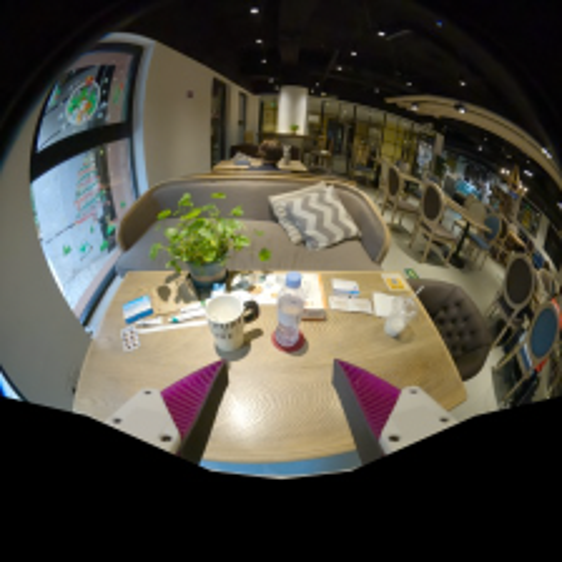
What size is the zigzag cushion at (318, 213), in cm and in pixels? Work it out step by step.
Physical size ~ 35.7 cm
Endpoints: (308, 196), (335, 242)
Apparent size = sqrt((335 - 308)**2 + (242 - 196)**2) = 53 px
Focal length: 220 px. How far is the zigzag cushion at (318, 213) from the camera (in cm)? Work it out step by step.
Depth = focal length * physical size / apparent size = 220 * 35.7 / 53 = 148.2 cm
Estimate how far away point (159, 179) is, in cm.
168.7
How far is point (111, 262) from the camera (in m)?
1.268
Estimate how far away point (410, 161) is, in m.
5.229
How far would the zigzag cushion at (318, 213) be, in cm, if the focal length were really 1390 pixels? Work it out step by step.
Depth = focal length * physical size / apparent size = 1390 * 35.7 / 53 = 936.3 cm
